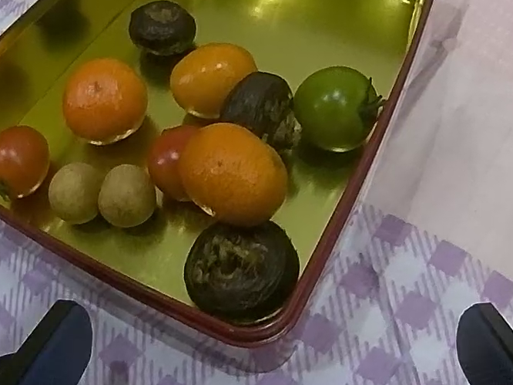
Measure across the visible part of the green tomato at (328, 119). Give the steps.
True span ~ 3.7 cm
Opposite edges: (315, 148), (353, 69)
Span in pixels = sqrt((353 - 315)**2 + (148 - 69)**2) = 88 px
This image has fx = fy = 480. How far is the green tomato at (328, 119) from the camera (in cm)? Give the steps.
Distance = focal length * true span / span in pixels = 480 * 3.7 / 88 = 20.2 cm
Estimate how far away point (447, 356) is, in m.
0.16
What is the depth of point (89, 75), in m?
0.20
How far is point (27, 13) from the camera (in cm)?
20.2
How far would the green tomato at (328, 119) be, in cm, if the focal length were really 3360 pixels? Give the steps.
Distance = focal length * true span / span in pixels = 3360 * 3.7 / 88 = 141.3 cm
